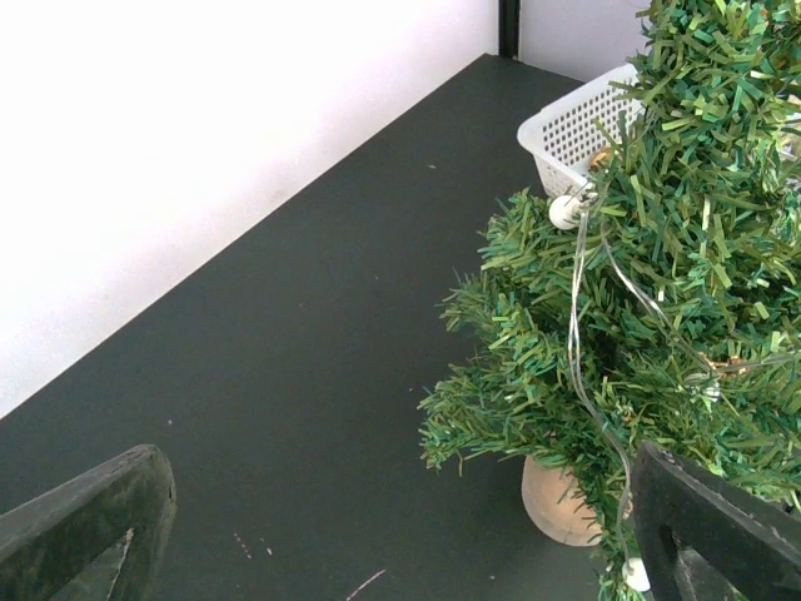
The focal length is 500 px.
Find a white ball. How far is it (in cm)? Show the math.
Position in the image: (563, 209)
Endpoints: (561, 229), (565, 196)
Apparent size = √((565 − 561)² + (229 − 196)²) = 33 px
Physical size ≈ 1.5 cm
Distance from the camera = focal length × physical size / apparent size = 500 × 1.5 / 33 = 22.7 cm
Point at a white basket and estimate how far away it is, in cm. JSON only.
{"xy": [563, 138], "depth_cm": 66.8}
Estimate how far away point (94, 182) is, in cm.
56.6
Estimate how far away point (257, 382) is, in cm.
59.5
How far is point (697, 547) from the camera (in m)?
0.07
